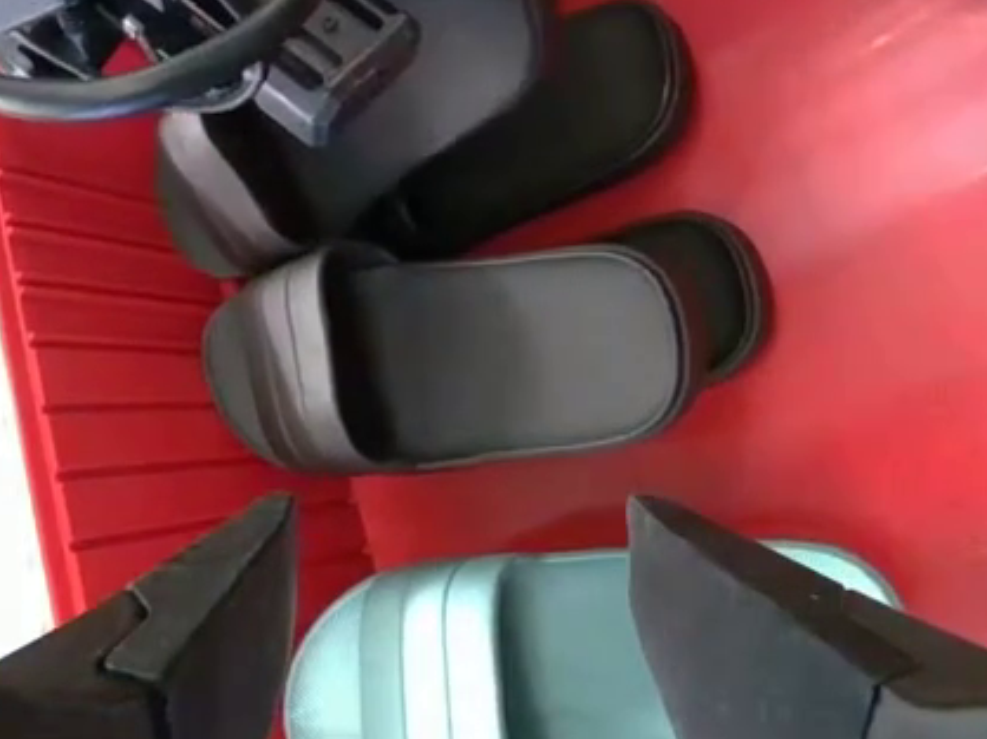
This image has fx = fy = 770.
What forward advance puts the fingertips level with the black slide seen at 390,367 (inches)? Roughly 8.8 inches ahead of the tips.
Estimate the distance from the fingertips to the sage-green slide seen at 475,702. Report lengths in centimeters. 20.5 centimeters, roughly.
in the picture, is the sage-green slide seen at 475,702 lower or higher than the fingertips The sage-green slide seen at 475,702 is lower in the picture.
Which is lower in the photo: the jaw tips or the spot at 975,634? The spot at 975,634 is lower in the photo.
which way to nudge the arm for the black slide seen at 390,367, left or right I'm going with left.
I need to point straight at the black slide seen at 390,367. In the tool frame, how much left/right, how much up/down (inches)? You'd move 0.7 inches left and 1.8 inches down.
